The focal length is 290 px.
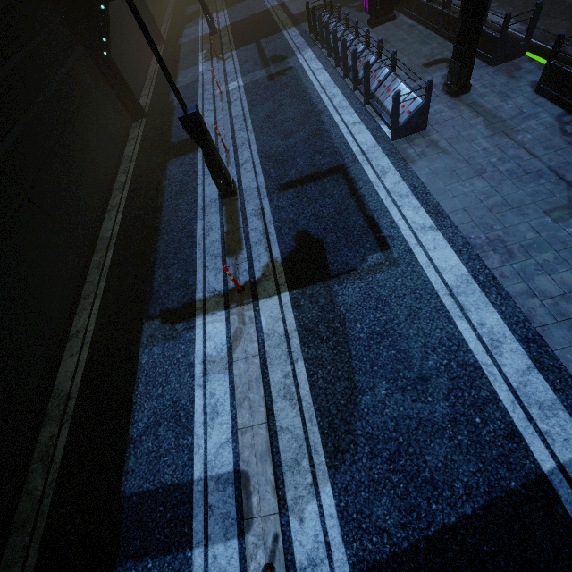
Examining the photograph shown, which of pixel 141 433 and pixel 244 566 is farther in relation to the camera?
pixel 141 433

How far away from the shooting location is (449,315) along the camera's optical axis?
519cm

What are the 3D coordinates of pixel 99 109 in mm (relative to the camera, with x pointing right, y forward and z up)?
(-7758, 11906, 7348)

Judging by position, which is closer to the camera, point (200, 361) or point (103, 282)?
point (200, 361)

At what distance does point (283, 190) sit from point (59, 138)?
7.54 meters

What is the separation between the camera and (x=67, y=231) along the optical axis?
27.9 feet

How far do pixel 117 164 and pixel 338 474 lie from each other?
44.4 feet

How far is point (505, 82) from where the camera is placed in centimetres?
845

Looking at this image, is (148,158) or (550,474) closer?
(550,474)

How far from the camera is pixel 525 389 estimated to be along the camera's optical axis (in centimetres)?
431

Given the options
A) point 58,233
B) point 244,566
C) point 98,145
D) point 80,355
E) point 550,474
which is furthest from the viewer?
point 98,145

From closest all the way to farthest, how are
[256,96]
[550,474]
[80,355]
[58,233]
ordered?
[550,474], [80,355], [58,233], [256,96]

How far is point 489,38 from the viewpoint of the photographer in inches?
350

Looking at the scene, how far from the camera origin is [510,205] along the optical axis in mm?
6121

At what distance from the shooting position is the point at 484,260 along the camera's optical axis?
559 centimetres

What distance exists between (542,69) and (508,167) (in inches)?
179

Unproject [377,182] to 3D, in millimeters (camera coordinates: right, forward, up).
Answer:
(2406, 7512, 2711)

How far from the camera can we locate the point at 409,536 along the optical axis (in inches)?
148

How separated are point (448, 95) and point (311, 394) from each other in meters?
9.80

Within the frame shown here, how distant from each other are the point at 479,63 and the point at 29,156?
13.8m

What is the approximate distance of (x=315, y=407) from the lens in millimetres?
4914

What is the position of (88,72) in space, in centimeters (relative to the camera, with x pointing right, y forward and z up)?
(-794, 1147, 855)

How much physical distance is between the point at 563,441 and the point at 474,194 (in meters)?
4.98
